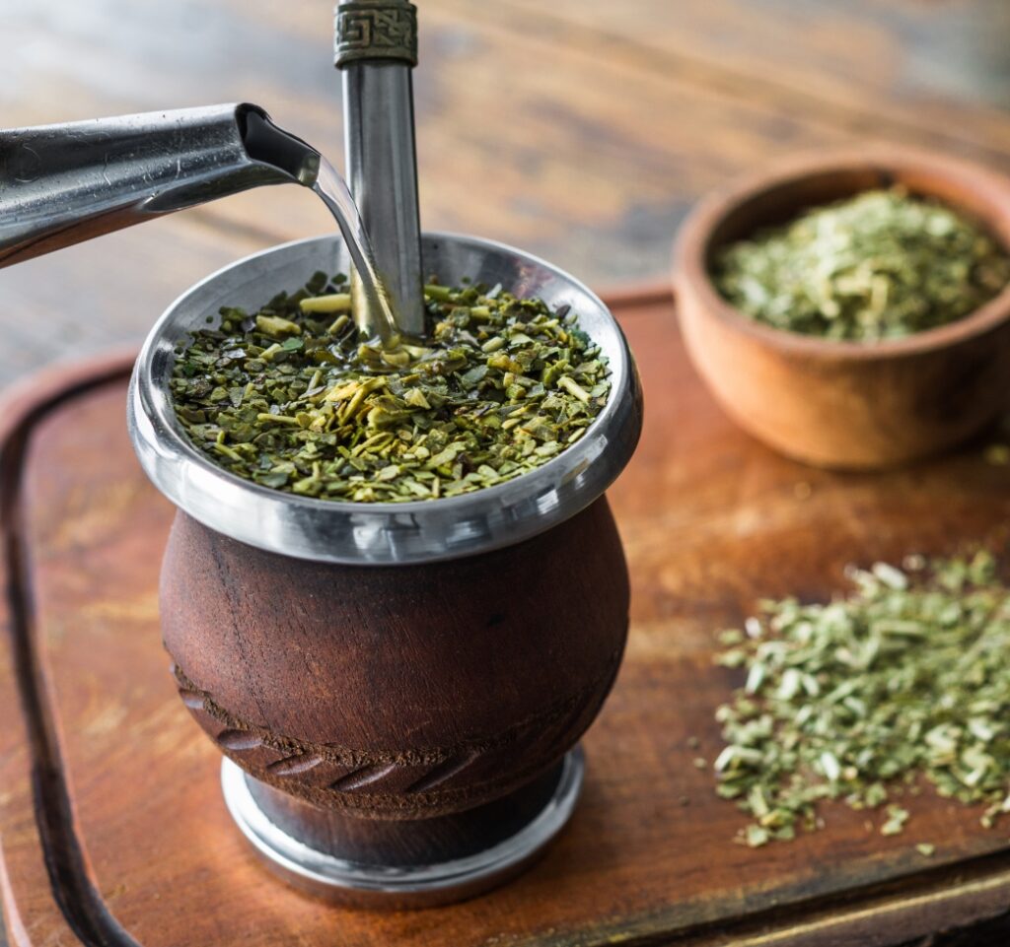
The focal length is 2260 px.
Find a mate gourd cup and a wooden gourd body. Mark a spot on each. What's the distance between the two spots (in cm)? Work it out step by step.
Mate gourd cup: pixel (391, 623), depth ≈ 37.1 cm
Wooden gourd body: pixel (398, 663), depth ≈ 37.3 cm
Offset across the image ≈ 0.7 cm
Depth offset = 37.3 - 37.1 = 0.2 cm
Distance = √(offset across the image² + depth offset²) = √(0.7² + 0.2²) = 0.7 cm
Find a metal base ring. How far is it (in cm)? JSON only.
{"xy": [388, 876], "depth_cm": 41.4}
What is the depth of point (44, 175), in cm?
37.1
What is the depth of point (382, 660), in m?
0.37
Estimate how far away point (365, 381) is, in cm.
38.4
